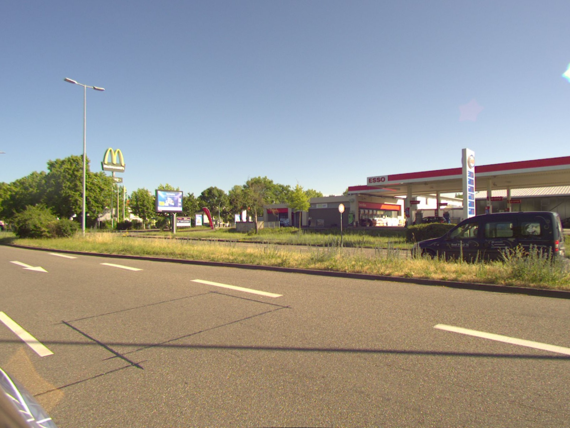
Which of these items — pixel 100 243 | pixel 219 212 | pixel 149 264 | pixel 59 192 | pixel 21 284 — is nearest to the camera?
pixel 21 284

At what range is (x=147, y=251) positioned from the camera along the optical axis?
14.9 m

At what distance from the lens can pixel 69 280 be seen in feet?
31.7

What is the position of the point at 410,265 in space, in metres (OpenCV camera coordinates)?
(3.14, 1.24, 8.76)

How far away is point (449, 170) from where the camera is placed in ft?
107

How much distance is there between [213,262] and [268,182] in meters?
64.5

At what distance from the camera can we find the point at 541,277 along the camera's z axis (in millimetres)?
6861

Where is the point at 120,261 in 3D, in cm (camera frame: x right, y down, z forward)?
(-630, 177, 1389)

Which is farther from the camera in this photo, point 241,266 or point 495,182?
point 495,182

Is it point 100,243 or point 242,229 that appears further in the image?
point 242,229

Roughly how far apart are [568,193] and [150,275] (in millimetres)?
52963

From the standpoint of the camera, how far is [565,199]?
147 feet

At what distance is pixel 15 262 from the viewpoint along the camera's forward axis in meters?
14.5

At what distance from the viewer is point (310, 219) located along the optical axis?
50936 millimetres

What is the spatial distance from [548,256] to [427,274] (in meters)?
2.54

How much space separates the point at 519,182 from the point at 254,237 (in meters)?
28.4

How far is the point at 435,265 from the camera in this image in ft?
28.4

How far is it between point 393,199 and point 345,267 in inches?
1978

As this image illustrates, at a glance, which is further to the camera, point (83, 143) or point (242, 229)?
point (242, 229)

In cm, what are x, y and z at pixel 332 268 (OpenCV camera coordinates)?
(128, 140, 941)

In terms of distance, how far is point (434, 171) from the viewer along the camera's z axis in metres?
33.4

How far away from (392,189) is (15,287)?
1454 inches

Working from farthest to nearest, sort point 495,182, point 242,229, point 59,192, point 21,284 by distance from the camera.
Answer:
point 59,192
point 242,229
point 495,182
point 21,284
